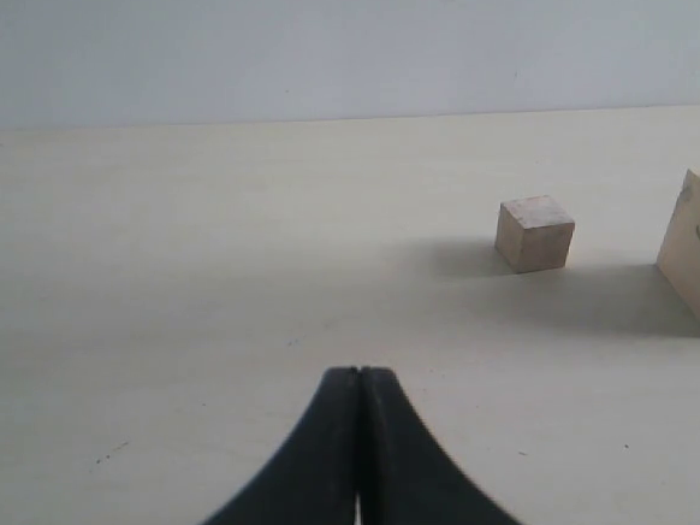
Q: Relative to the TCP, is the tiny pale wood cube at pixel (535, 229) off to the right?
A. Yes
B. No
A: A
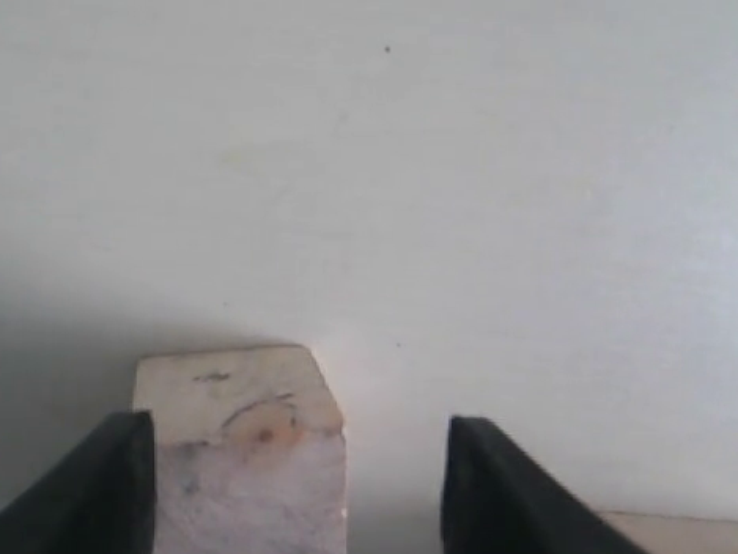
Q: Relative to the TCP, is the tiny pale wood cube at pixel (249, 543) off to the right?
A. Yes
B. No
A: B
